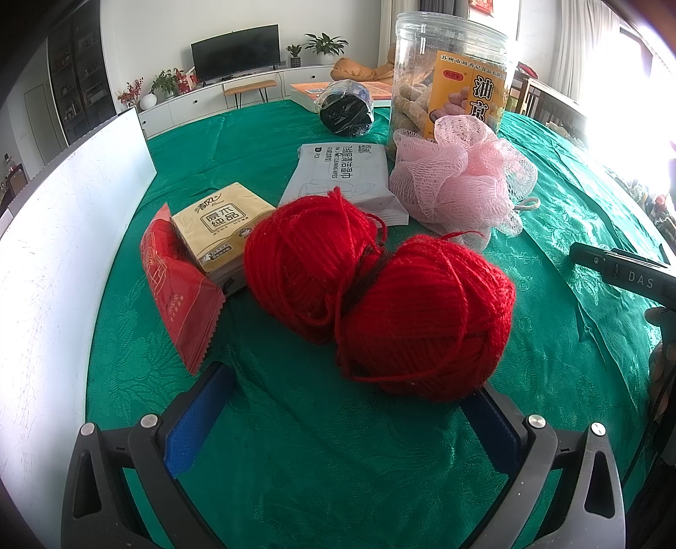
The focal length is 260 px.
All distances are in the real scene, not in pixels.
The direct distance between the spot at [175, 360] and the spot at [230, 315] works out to 4 centimetres.
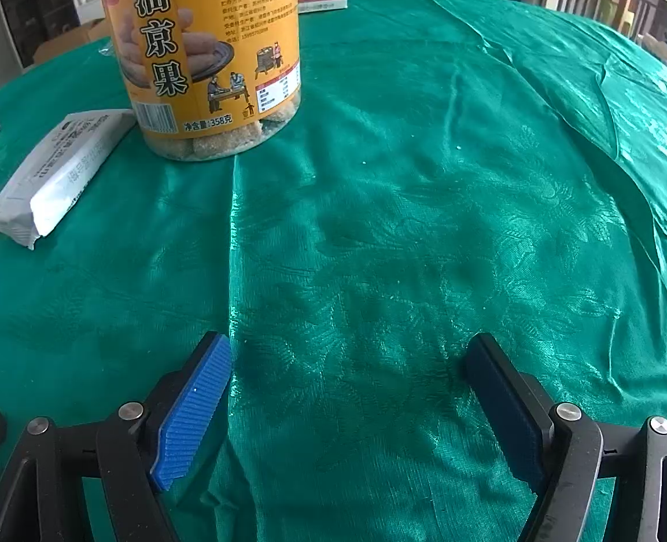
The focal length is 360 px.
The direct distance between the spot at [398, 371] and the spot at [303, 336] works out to 4 centimetres.
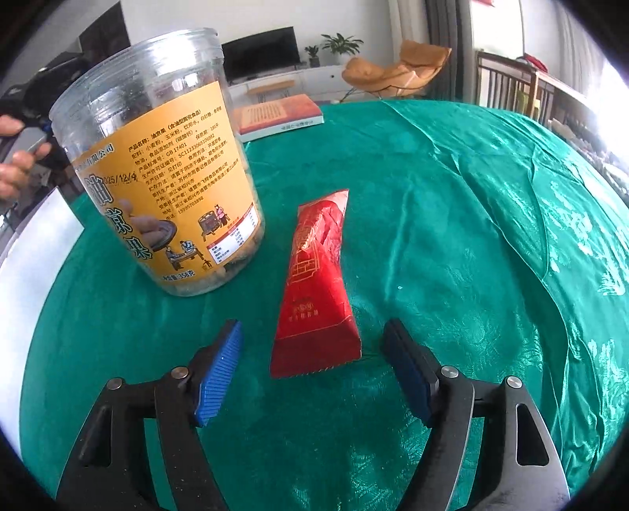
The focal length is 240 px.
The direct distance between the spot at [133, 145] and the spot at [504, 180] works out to 31 centimetres.
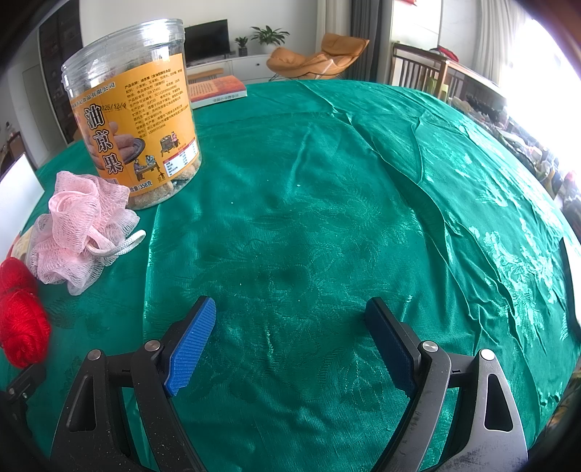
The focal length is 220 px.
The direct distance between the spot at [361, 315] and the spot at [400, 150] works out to 20 centimetres.
